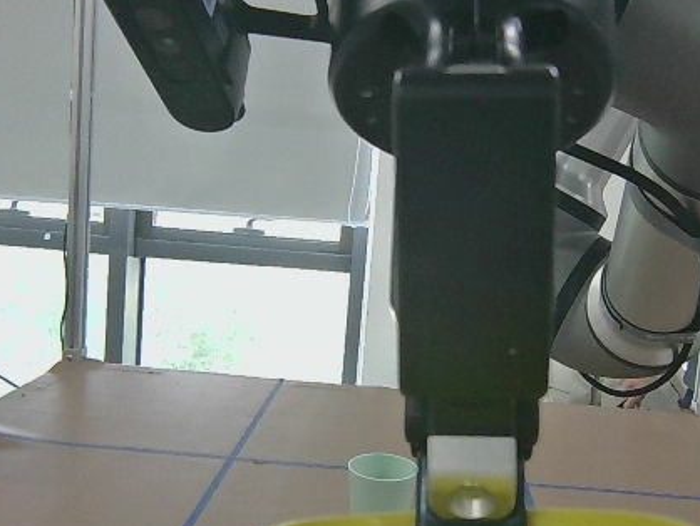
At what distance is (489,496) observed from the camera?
13.8 centimetres

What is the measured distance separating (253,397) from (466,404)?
123.4 centimetres

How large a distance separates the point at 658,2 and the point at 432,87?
201 millimetres

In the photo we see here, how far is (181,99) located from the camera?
0.236 metres

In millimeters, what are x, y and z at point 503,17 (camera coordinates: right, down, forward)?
(31, -50, 155)

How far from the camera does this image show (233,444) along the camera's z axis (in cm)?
112.1

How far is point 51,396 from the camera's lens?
1.272m

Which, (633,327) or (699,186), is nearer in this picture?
(699,186)

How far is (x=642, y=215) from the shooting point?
1.241 ft

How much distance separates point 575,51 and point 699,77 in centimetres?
14.2

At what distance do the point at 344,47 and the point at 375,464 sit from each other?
76.4 centimetres

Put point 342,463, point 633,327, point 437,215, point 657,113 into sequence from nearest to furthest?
point 437,215
point 657,113
point 633,327
point 342,463

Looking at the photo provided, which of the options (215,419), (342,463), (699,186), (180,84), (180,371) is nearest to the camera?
(180,84)

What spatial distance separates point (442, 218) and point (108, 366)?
1424 millimetres

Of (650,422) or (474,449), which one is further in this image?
(650,422)

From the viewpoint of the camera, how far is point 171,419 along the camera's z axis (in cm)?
120.5

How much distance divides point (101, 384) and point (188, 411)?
0.646 ft

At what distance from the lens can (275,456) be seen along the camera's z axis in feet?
3.574

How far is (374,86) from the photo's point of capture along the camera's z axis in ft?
0.631

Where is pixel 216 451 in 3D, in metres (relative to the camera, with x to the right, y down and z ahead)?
(-0.183, 0.261, 1.096)

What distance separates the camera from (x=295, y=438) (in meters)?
1.161

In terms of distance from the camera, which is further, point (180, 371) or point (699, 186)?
point (180, 371)

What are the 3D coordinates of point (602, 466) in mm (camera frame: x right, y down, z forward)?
(375, 303, 1134)
